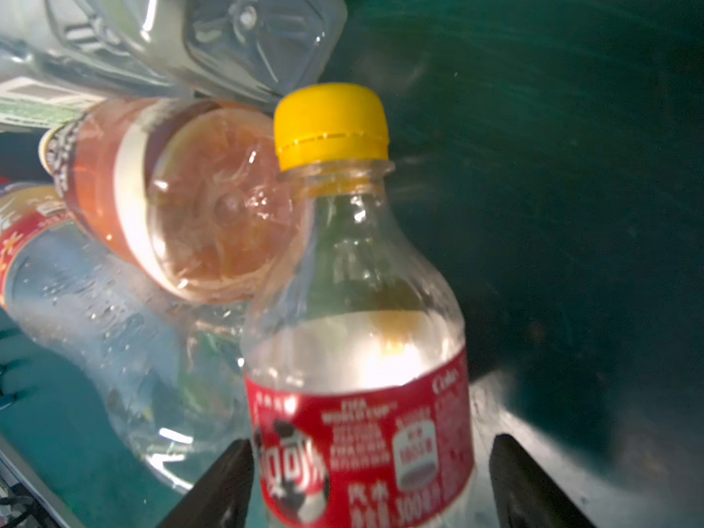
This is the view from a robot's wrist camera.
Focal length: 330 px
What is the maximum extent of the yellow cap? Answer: 2.8cm
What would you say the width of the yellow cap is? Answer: 1.8cm
